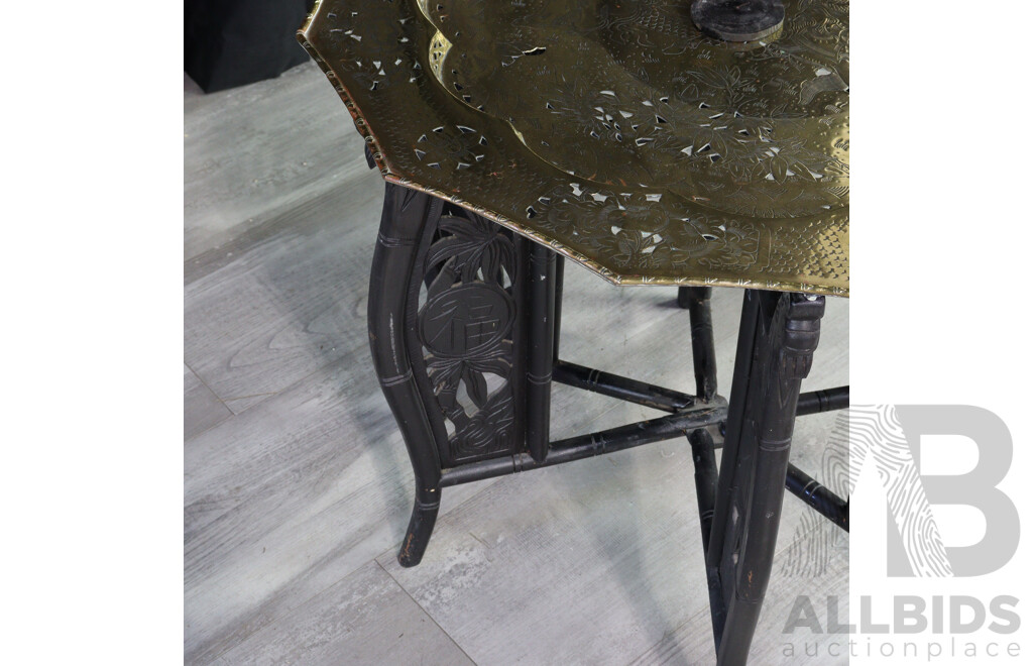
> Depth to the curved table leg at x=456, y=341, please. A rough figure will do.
About 1.68 m
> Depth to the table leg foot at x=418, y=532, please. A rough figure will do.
About 1.88 m
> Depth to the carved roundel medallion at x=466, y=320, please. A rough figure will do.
About 1.66 m
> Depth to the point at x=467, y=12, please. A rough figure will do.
About 1.53 m
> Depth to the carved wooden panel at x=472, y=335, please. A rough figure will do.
About 1.68 m
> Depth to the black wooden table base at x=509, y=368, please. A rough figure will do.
About 1.75 m
